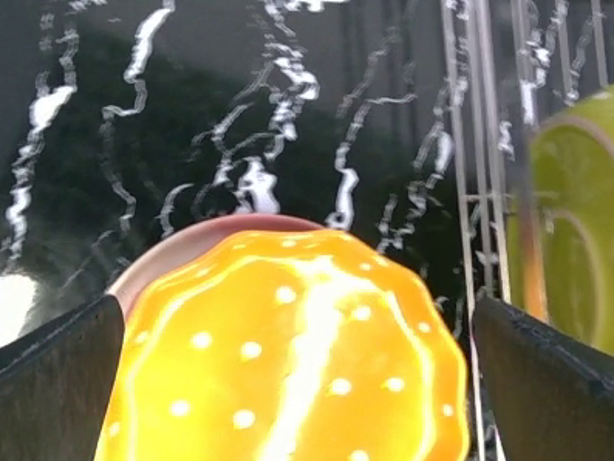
### Quick one: the orange plate seen at (285, 401) or the spot at (393, 109), which is farther out from the camera? Reply in plain English.
Of the spot at (393, 109) and the orange plate seen at (285, 401), the more distant from the viewpoint is the spot at (393, 109).

### In this picture, how far from the camera is the pink plate seen at (209, 235)? Reply in plain English.
From where the picture was taken, the pink plate seen at (209, 235) is about 0.329 meters away.

### Estimate the camera's range to the spot at (449, 87). Reply in plain English.
The estimated depth of the spot at (449, 87) from the camera is 0.402 meters.

### Depth estimate for the spot at (351, 373), please. Reply in plain English.
The camera sees the spot at (351, 373) at a depth of 0.326 meters.

### Looking at this photo, what's the depth of the spot at (344, 365)? Reply in plain English.
The spot at (344, 365) has a depth from the camera of 0.324 meters.

